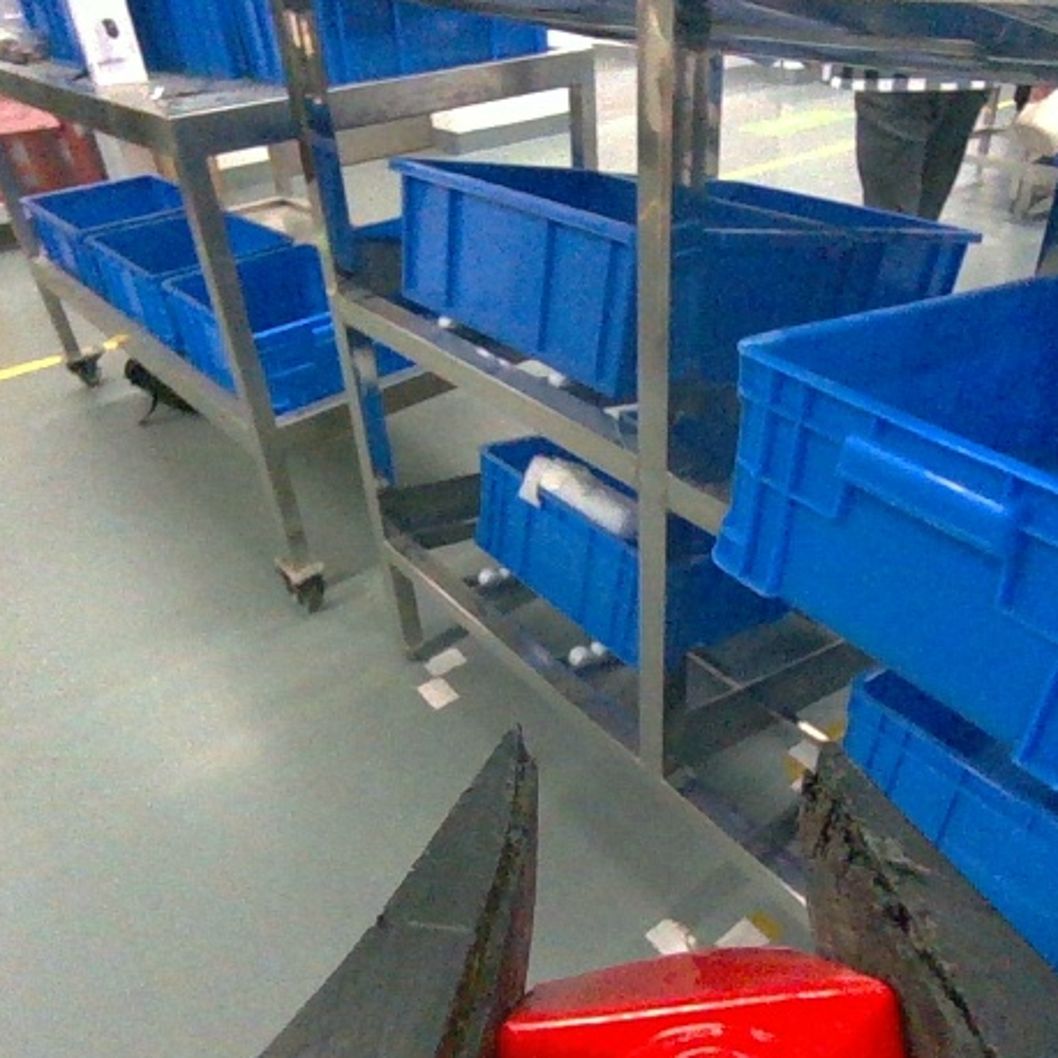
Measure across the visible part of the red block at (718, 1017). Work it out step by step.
Physical size: about 3.2 cm
Edge pixels: (509, 1017), (899, 1017)
Apparent size = 899 - 509 = 390 px
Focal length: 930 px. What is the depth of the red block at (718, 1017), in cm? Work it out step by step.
Distance from the camera = focal length * physical size / apparent size = 930 * 3.2 / 390 = 7.6 cm
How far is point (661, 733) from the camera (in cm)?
102.3
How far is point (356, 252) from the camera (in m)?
1.254
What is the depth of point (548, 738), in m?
1.494
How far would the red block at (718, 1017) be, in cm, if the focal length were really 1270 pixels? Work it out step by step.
Distance from the camera = focal length * physical size / apparent size = 1270 * 3.2 / 390 = 10.4 cm
